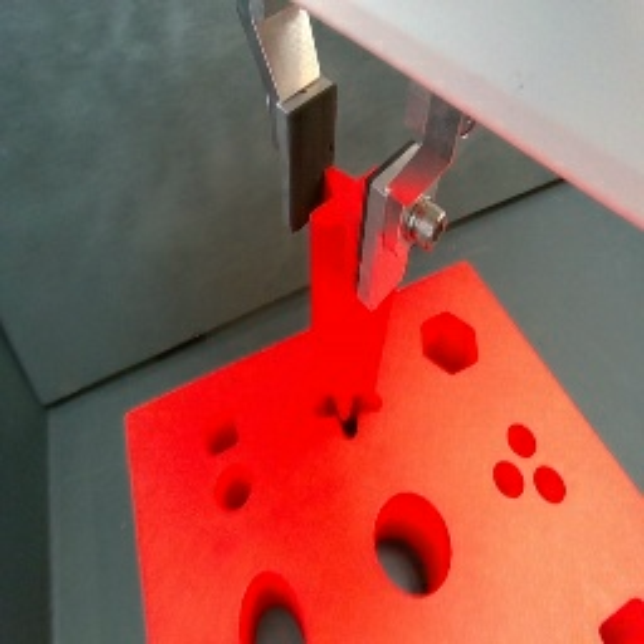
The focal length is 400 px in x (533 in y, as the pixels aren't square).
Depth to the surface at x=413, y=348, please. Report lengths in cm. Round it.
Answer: about 24 centimeters
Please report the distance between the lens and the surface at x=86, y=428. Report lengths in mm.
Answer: about 267 millimeters
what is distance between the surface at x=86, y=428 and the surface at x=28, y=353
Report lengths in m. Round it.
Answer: about 0.05 meters
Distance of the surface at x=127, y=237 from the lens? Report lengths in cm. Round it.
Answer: about 28 centimeters
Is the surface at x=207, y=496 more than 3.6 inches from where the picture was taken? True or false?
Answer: true
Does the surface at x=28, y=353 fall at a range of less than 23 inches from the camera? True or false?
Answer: true
